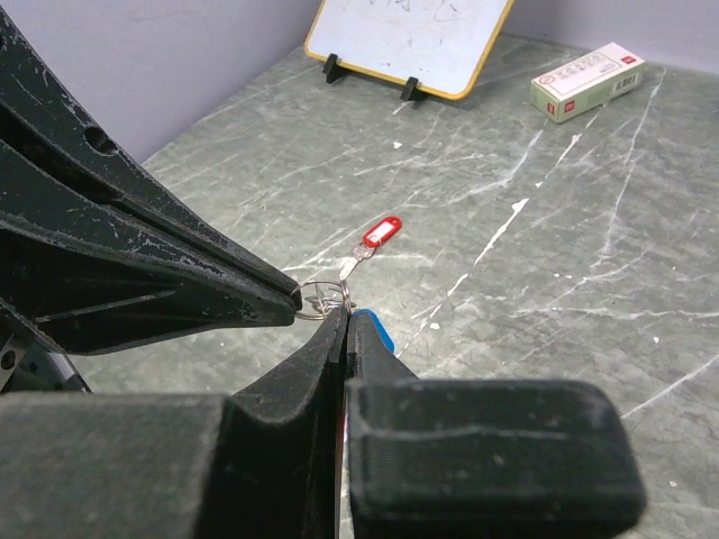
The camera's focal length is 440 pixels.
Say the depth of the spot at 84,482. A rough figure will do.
About 1 in.
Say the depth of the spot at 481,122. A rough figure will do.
About 22 in.
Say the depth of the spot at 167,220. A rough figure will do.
About 5 in.
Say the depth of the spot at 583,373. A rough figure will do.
About 14 in.
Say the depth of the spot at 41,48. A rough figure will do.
About 21 in.
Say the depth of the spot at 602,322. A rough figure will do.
About 15 in.
